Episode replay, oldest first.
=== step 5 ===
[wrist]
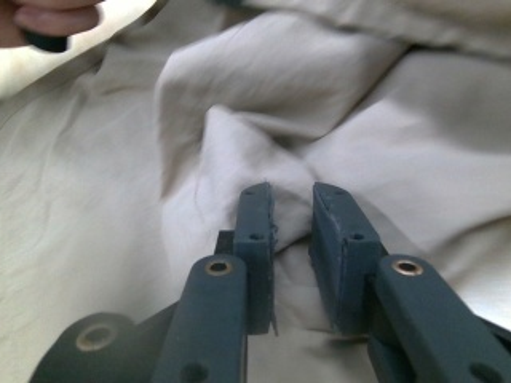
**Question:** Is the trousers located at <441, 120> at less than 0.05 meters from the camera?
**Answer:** nope

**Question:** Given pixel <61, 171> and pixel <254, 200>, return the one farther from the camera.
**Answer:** pixel <61, 171>

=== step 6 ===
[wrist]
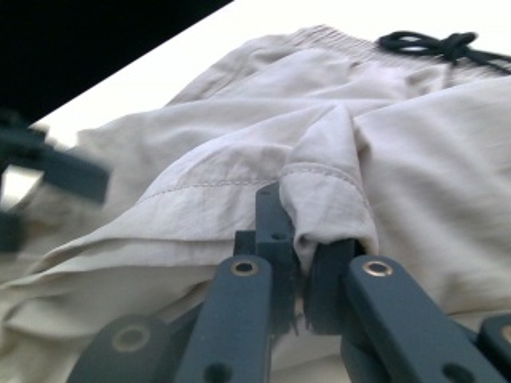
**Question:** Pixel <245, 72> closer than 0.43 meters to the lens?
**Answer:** yep

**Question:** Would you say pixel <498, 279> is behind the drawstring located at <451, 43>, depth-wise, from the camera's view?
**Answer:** nope

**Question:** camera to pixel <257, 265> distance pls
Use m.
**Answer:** about 0.073 meters

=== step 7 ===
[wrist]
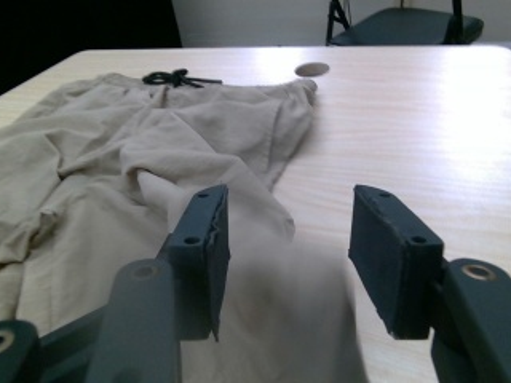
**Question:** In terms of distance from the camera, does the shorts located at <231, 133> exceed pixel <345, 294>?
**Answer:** yep

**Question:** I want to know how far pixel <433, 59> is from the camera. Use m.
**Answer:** about 0.462 meters

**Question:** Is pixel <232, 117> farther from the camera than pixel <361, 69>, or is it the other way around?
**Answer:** pixel <361, 69>

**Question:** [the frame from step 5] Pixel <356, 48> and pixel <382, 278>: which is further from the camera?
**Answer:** pixel <356, 48>

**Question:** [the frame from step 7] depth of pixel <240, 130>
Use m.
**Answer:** about 0.363 meters

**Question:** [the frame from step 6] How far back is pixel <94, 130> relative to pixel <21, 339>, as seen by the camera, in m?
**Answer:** about 0.103 meters

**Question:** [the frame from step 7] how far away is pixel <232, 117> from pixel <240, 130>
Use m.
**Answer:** about 0.022 meters

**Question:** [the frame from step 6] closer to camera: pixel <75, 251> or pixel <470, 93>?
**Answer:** pixel <75, 251>

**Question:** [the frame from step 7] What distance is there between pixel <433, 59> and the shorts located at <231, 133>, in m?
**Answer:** about 0.307 meters

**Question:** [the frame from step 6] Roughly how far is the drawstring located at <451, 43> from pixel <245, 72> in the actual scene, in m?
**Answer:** about 0.173 meters

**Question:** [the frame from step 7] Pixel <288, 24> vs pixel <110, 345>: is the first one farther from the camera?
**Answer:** yep

